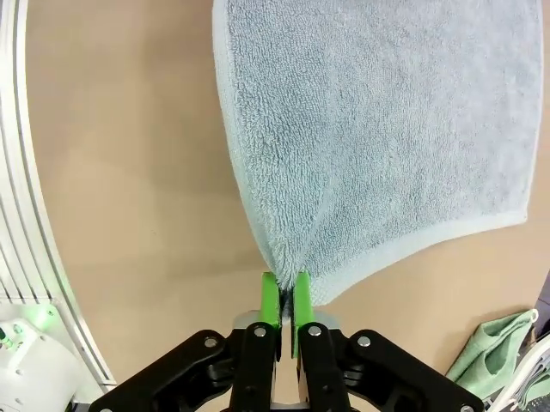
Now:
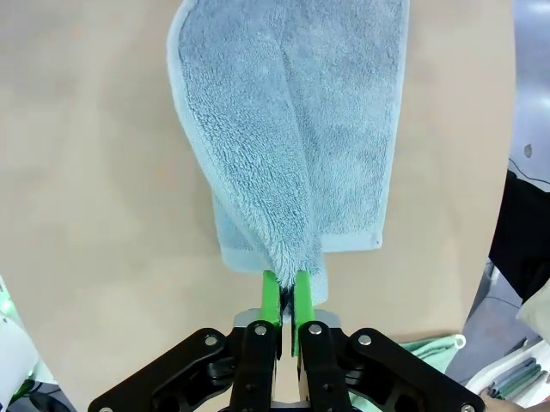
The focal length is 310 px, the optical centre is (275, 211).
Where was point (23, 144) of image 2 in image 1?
[139, 92]
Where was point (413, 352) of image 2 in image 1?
[509, 326]
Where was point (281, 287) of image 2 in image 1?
on the gripper
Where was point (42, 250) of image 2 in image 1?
[152, 246]
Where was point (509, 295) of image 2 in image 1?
hidden
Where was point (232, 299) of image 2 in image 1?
[389, 287]
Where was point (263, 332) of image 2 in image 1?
on the gripper
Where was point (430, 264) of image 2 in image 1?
[531, 241]
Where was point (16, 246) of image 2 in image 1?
[105, 243]
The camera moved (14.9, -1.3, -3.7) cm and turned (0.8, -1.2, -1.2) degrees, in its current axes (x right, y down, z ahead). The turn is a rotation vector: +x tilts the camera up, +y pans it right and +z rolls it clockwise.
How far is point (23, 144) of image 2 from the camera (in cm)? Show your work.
In image 1: (139, 92)
Lens distortion: too large to triangulate
Estimated depth ≈ 21.0 cm
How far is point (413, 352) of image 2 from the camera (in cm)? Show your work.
In image 1: (509, 326)
Lens distortion: too large to triangulate
Estimated depth ≈ 35.2 cm
